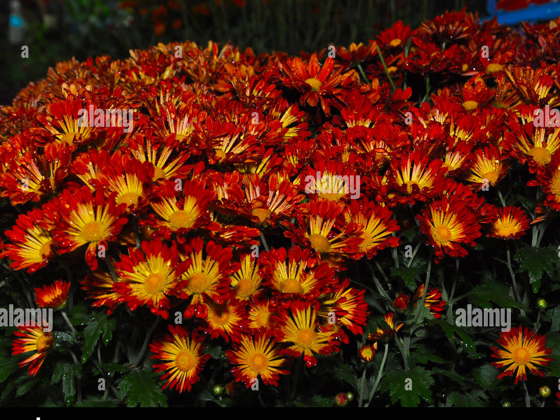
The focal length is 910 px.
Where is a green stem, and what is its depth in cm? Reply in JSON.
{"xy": [378, 376], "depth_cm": 72.7}
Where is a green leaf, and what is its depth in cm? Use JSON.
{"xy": [493, 295], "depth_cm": 72.4}
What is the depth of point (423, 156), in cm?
71.9
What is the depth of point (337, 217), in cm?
70.2
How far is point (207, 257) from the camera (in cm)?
66.8
